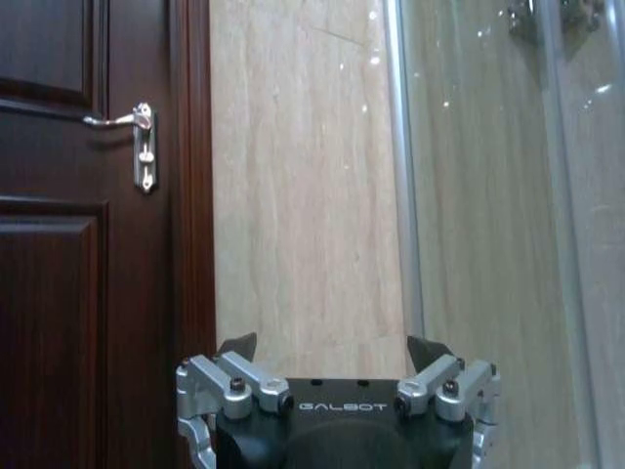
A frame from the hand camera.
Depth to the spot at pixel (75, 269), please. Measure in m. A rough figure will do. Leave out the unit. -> 0.61
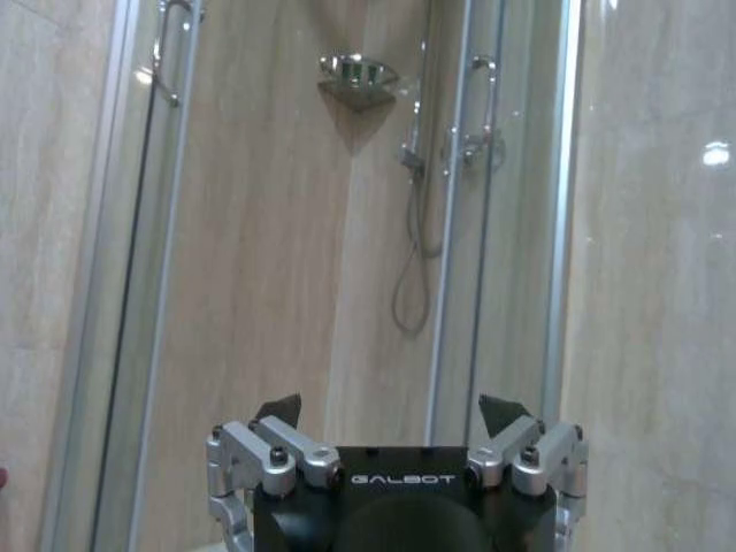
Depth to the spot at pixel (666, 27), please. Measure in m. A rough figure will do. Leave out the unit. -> 0.86
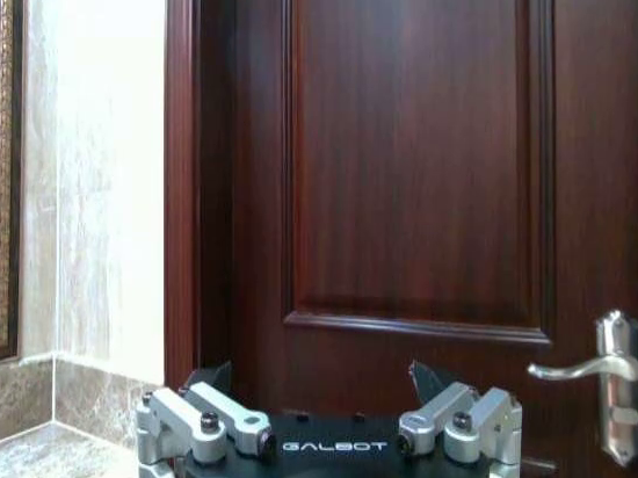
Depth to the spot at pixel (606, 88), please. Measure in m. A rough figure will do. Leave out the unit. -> 0.50
